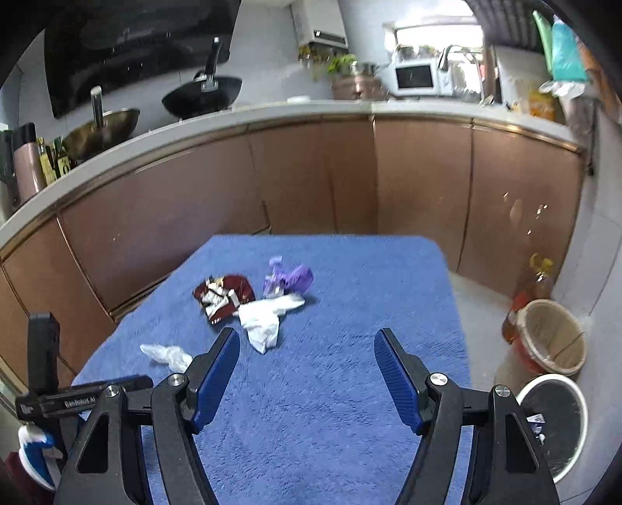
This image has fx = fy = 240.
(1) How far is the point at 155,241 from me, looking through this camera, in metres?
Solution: 0.536 metres
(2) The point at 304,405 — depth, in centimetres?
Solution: 23.1 centimetres
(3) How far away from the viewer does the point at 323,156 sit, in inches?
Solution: 31.3 inches
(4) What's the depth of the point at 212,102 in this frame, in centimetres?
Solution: 65.1 centimetres
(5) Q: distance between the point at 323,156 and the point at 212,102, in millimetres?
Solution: 460 millimetres
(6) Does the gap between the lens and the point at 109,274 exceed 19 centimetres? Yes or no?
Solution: yes
